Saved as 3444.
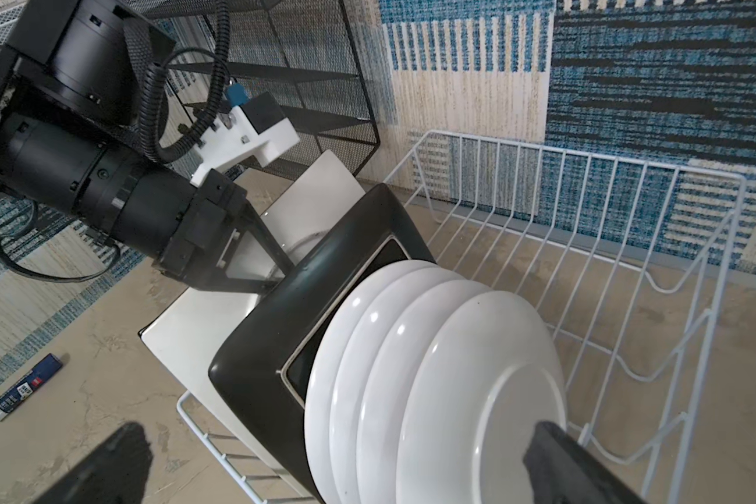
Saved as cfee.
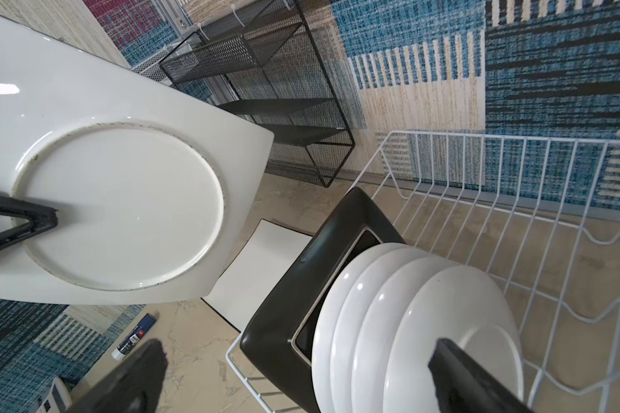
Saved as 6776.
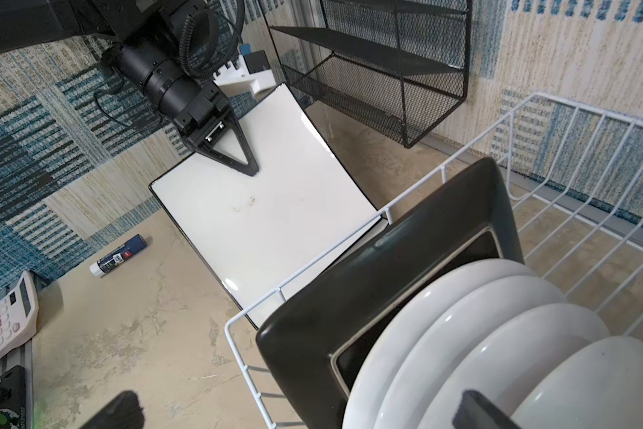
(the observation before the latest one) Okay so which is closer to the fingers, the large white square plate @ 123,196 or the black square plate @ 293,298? black square plate
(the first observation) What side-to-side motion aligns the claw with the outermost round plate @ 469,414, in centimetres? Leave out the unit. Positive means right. +8.1
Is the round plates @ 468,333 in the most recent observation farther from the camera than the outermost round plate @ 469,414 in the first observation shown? nope
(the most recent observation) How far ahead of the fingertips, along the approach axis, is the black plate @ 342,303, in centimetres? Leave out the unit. 9.4
